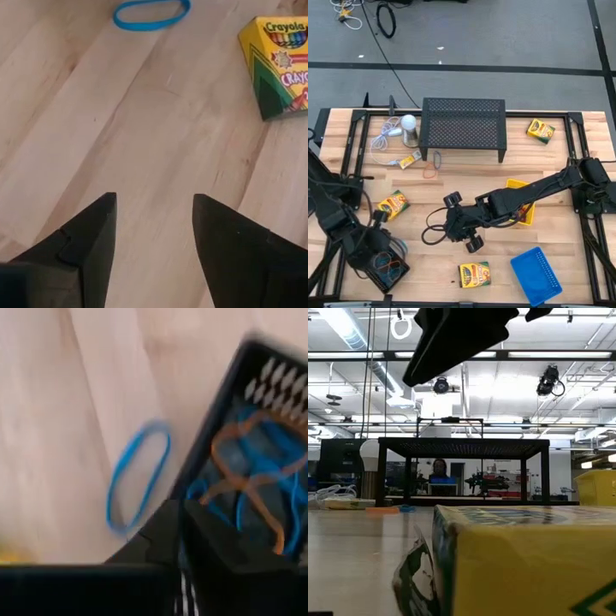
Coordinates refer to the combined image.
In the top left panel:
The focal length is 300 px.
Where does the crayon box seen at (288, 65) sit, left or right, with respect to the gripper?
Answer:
right
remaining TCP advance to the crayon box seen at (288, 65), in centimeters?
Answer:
19 centimeters
